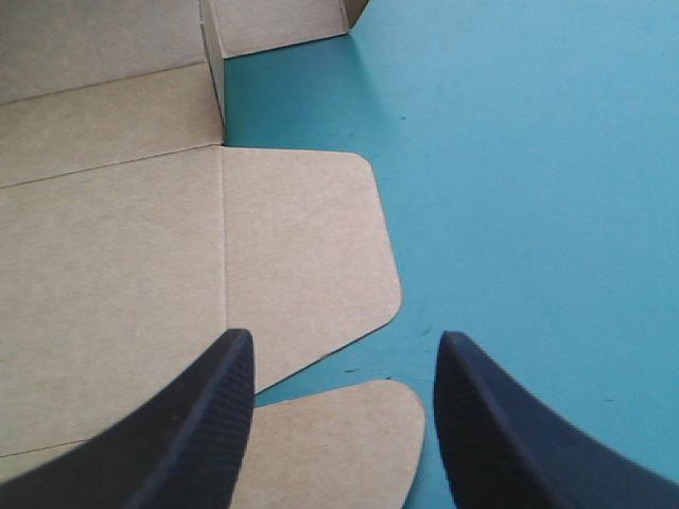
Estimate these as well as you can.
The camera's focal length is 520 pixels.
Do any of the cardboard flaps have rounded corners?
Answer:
Yes, some do.
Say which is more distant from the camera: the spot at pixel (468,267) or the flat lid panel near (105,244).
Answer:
The flat lid panel near (105,244)
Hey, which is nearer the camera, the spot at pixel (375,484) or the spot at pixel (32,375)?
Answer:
The spot at pixel (375,484)
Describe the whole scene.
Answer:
A brown cardboard box lies partly unfolded on a plain blue-green surface, with its flaps spread out. Two dark gripper fingers reach in from the bottom of the view. The right side of the surface is mostly empty.
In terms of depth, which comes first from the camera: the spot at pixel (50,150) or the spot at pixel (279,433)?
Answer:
The spot at pixel (279,433)
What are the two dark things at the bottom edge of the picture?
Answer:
They look like the tips of the gripper's two fingers.
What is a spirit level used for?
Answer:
It is used to check whether a surface is perfectly horizontal or vertical.
